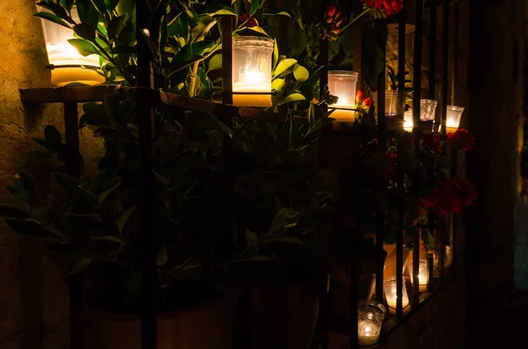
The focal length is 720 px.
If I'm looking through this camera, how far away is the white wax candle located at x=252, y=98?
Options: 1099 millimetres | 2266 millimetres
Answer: 1099 millimetres
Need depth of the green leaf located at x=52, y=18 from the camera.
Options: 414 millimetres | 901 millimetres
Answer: 901 millimetres
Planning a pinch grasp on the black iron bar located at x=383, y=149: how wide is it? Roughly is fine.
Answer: 12 millimetres
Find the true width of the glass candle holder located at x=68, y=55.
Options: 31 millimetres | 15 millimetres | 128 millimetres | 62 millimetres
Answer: 62 millimetres
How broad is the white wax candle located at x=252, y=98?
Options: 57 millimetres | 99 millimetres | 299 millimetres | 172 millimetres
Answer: 57 millimetres
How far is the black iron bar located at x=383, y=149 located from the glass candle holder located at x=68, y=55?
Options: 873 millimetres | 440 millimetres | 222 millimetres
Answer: 873 millimetres
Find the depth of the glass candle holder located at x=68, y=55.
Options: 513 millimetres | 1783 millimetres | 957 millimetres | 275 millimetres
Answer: 957 millimetres
